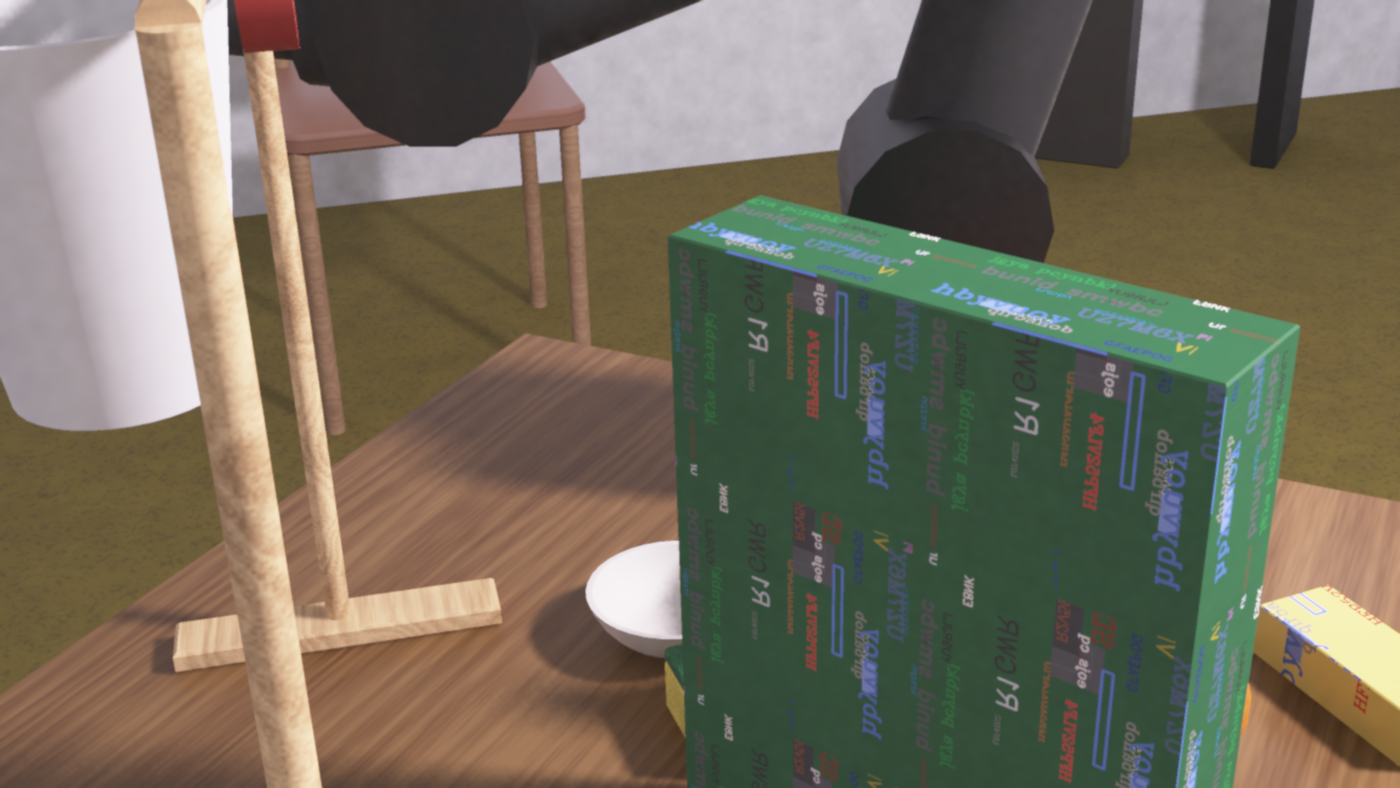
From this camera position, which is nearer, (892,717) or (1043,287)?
(1043,287)

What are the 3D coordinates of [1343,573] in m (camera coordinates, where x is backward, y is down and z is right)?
(-0.866, 0.094, 0.337)

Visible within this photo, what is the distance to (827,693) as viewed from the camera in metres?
0.60

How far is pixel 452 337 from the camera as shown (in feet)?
9.11

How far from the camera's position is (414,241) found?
319.5cm

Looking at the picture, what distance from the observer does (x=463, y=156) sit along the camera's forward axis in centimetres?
342.5

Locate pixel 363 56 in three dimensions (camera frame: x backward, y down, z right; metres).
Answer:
(-0.801, -0.163, -0.163)

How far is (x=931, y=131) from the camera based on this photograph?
815 millimetres

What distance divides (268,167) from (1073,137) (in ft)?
9.75

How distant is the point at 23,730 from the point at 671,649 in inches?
12.03

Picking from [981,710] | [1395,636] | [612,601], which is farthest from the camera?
[612,601]

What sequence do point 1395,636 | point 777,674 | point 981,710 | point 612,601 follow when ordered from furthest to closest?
point 612,601 → point 1395,636 → point 777,674 → point 981,710

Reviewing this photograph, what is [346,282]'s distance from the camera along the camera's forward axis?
9.882ft

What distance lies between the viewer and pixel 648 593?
0.85 metres

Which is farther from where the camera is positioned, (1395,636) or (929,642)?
(1395,636)

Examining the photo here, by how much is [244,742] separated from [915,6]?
3.04 meters

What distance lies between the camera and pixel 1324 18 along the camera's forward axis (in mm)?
3846

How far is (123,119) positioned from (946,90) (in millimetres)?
533

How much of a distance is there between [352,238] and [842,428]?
9.136 ft

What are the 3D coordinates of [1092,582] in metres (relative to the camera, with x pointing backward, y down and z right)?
(-0.505, 0.057, 0.120)

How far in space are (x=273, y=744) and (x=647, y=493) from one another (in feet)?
1.95

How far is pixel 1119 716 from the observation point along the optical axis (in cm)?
51.6

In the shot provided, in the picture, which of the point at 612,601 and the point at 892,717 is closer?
the point at 892,717
